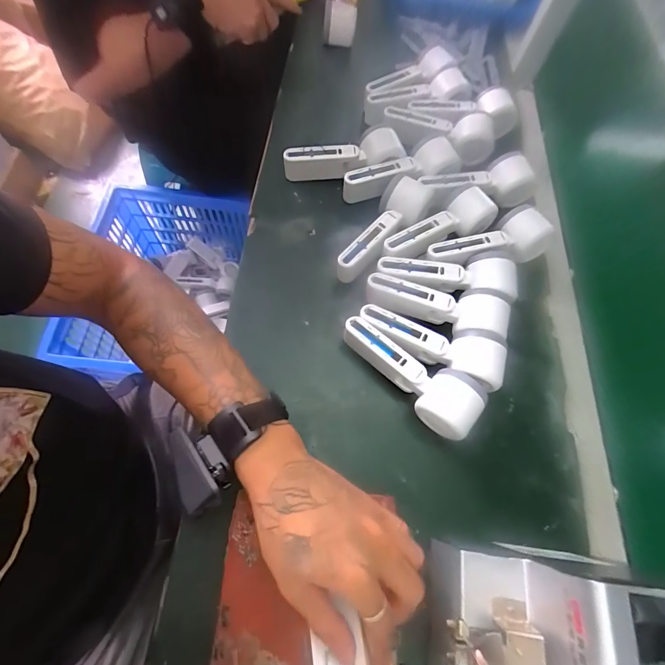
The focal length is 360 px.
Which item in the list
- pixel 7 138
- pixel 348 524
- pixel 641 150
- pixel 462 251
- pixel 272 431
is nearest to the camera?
pixel 348 524

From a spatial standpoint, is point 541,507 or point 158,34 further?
point 158,34

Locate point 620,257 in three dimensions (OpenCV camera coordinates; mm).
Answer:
(906, -236, 1126)

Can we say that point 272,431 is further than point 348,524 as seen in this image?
Yes

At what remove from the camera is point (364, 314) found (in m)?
0.401

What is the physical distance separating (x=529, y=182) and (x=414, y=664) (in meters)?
0.554

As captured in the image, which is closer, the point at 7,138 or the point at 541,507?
the point at 541,507

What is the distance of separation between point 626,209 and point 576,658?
1.249 metres

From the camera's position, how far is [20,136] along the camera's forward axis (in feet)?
3.822

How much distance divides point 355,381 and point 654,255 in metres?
1.203

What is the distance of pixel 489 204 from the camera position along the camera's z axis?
0.444 m

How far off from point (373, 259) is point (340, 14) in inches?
16.67

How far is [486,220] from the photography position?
0.467 meters

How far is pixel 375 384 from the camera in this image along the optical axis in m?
0.407

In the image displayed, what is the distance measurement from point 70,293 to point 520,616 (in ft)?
1.363

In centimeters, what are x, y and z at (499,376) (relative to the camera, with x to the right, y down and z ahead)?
(17.4, 4.6, 37.4)

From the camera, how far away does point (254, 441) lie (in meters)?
0.271

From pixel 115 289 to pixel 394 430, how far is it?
11.72 inches

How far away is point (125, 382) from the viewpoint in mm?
514

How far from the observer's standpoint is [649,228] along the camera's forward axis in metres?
1.057

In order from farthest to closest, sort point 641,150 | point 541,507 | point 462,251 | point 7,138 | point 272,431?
point 7,138
point 641,150
point 462,251
point 541,507
point 272,431

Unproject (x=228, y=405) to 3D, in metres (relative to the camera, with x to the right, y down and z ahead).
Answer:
(-0.082, 0.058, 0.283)

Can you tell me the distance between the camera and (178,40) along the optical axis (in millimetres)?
453
